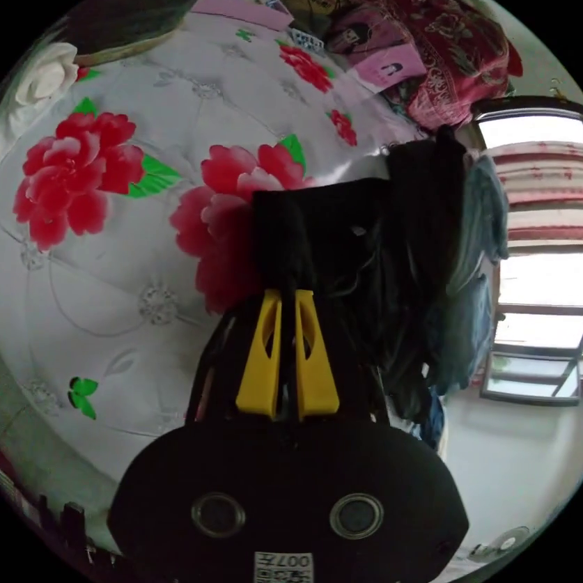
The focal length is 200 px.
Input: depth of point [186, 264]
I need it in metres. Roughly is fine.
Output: 0.16 metres
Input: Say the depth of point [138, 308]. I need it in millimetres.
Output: 135 millimetres
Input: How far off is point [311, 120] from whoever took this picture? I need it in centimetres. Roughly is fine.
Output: 25 centimetres
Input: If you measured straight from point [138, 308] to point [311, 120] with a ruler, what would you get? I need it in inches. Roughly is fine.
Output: 14 inches
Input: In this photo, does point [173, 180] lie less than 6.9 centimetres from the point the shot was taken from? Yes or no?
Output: no
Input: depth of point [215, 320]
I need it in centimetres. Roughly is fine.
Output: 18 centimetres
